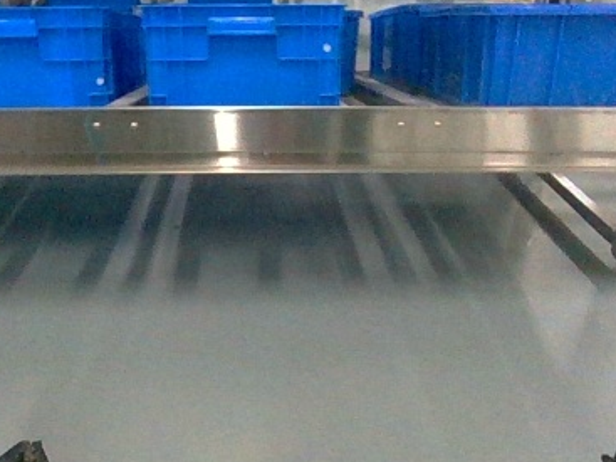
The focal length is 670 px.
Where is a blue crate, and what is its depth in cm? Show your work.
Pixel: (210, 52)
Edge pixels: (148, 55), (341, 55)
Size in pixels = 341 - 148 = 193 px
Actual size ≈ 29.4 cm
Depth = focal length * actual size / size in pixels = 670 * 29.4 / 193 = 102.1 cm
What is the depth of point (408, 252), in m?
1.43
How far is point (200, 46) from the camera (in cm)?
103.5
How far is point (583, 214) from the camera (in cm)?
147.6
